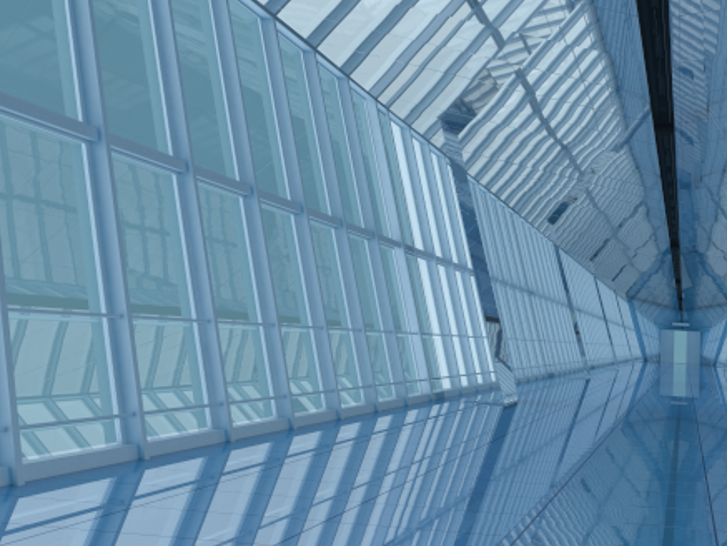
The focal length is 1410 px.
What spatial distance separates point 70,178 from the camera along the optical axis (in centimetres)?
3262

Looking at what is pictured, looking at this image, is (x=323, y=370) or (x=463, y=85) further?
(x=463, y=85)

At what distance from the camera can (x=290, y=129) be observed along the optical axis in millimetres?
17005

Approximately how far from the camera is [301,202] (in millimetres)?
16934

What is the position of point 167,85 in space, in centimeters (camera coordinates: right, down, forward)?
(-179, -168, 1312)

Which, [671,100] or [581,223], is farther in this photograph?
[581,223]

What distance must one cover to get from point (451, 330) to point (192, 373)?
788cm

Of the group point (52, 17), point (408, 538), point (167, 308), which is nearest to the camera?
point (408, 538)

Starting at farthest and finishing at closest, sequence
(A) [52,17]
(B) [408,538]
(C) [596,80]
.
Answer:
(A) [52,17] → (C) [596,80] → (B) [408,538]

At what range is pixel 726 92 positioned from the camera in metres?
15.4

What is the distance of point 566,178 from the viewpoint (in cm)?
2777

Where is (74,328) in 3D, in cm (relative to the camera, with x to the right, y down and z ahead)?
(-586, 95, 3114)

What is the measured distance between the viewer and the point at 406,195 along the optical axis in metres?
23.3

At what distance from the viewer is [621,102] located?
53.7 feet

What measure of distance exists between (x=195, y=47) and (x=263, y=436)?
21.3m

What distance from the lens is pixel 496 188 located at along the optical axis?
116ft

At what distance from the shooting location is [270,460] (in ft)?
37.1

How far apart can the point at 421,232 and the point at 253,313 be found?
7342 mm

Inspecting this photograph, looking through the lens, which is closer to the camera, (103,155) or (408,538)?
(408,538)

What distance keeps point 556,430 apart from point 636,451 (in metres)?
2.72

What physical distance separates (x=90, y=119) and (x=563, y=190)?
67.1 feet

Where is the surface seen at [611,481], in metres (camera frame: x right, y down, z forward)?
(1.84, 1.48, 11.11)

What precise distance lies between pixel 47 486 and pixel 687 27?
20.6 feet
